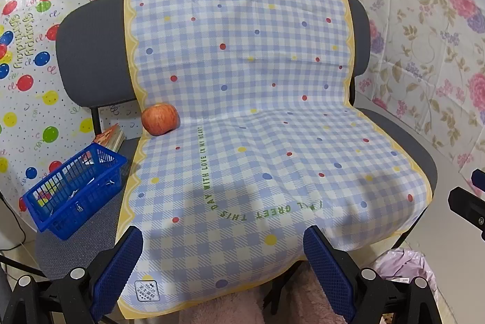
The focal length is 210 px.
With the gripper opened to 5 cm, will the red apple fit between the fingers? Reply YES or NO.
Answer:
NO.
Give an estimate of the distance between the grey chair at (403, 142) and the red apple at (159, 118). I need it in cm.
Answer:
56.8
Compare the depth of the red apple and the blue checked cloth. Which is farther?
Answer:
blue checked cloth
